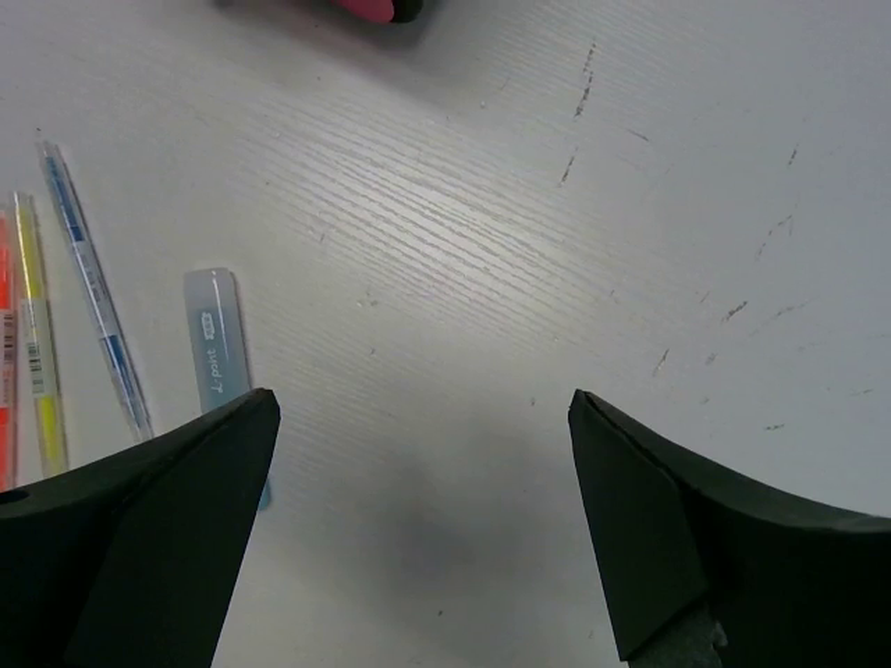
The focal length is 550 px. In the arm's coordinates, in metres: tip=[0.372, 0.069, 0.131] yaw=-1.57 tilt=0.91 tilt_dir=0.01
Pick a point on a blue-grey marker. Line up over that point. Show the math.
Blue-grey marker: pixel (216, 341)
Spot straight below the gripper: (436, 380)
Offset right in the picture ~ -0.107 m
Offset up in the picture ~ 0.018 m
Picture right, in the arm's axes = (cos(yaw), sin(yaw)) = (cos(-1.57), sin(-1.57)) = (0.001, -1.000)
Picture up, in the arm's axes = (-sin(yaw), cos(yaw)) = (1.000, 0.001)
Move = offset right * picture right + offset up * picture up = -0.107 * (0.001, -1.000) + 0.018 * (1.000, 0.001) = (0.018, 0.107) m
Goal = tip + move = (0.372, 0.069) + (0.018, 0.107) = (0.390, 0.176) m
Distance to move = sqrt(0.018**2 + 0.107**2) = 0.109 m
Already lined up (within 0.02 m)? 0.109 >= 0.02, so no
